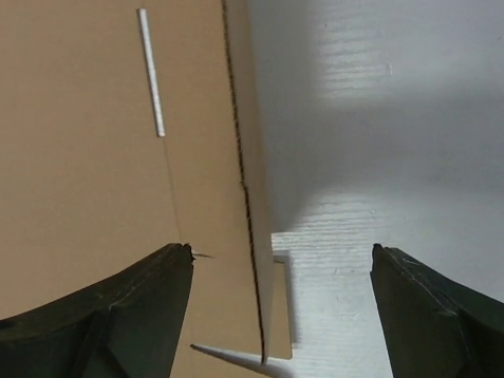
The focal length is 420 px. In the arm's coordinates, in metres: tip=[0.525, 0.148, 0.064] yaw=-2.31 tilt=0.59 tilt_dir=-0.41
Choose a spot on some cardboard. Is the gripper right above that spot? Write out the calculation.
Cardboard: pixel (67, 189)
Where the gripper would land: (298, 182)
Gap right in the image ≈ -0.128 m
Gap up in the image ≈ -0.014 m
Image right, in the arm's axes = (cos(yaw), sin(yaw)) = (cos(-2.31), sin(-2.31)) = (-0.674, -0.739)
Image up, in the arm's axes = (-sin(yaw), cos(yaw)) = (0.739, -0.674)
Move = gap right * image right + gap up * image up = -0.128 * (-0.674, -0.739) + (-0.014) * (0.739, -0.674) = (0.076, 0.104) m
Target = tip + move = (0.525, 0.148) + (0.076, 0.104) = (0.601, 0.252) m
Length of the move = sqrt(0.076^2 + 0.104^2) = 0.129 m
Lined up (within 0.02 m)? 0.129 >= 0.02, so no
